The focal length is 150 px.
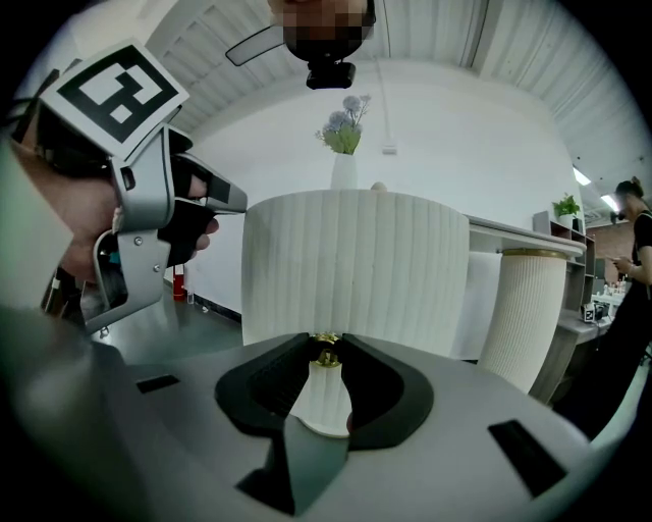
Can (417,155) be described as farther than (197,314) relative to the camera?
No

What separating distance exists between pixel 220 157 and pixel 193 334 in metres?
1.71

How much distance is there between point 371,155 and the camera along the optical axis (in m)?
0.82

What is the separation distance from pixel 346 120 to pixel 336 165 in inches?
5.02

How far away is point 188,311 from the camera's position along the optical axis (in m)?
1.19

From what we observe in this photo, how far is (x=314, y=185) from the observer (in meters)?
0.93

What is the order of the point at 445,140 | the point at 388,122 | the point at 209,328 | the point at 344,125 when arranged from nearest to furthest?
the point at 344,125 → the point at 445,140 → the point at 388,122 → the point at 209,328

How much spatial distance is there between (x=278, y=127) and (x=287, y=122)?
9.0cm

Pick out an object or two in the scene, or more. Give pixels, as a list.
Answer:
- small gold knob (327, 357)

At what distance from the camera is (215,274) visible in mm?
1246

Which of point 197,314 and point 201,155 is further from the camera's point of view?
point 201,155

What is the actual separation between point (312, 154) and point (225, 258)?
1.08 m

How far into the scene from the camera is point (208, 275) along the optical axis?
50.60 inches

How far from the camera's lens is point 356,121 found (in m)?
0.33

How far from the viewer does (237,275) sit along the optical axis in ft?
3.77

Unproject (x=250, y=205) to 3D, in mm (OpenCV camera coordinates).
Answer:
(-594, -425, 1100)

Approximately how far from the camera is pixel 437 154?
694 mm

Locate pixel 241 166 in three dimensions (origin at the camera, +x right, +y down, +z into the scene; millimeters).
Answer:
(-745, -825, 1146)
